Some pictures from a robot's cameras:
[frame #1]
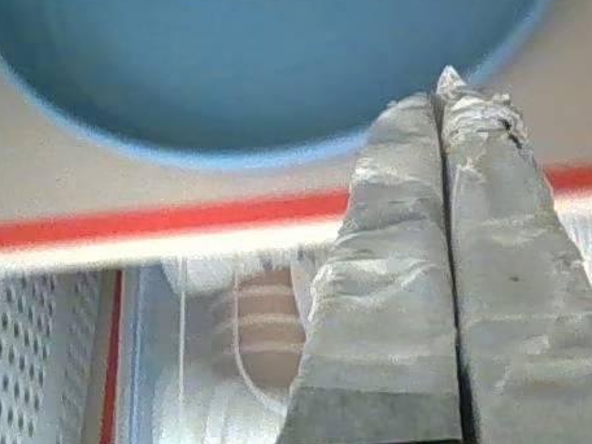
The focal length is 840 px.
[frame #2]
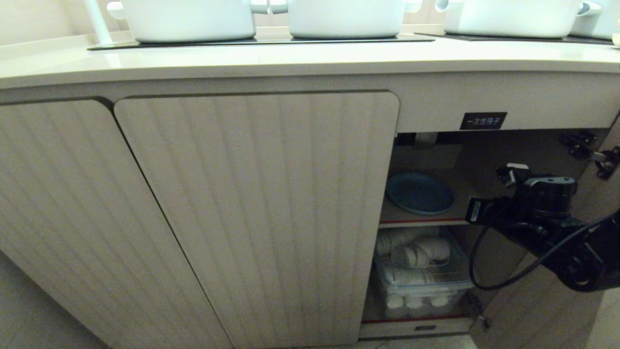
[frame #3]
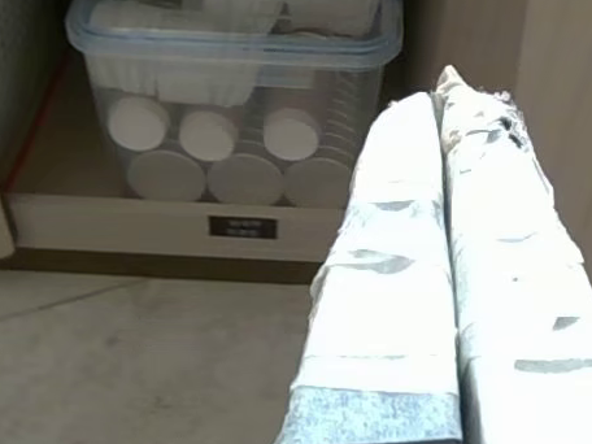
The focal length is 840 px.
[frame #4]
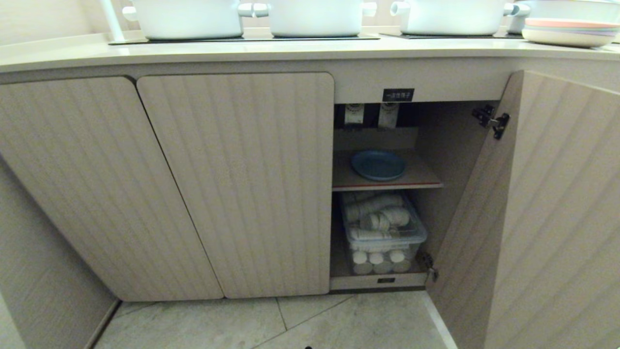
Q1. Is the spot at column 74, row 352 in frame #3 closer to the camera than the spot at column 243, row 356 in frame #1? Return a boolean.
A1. False

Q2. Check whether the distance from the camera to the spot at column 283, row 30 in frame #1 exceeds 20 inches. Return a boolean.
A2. False

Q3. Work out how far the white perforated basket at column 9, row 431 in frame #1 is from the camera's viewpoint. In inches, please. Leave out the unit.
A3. 21.4

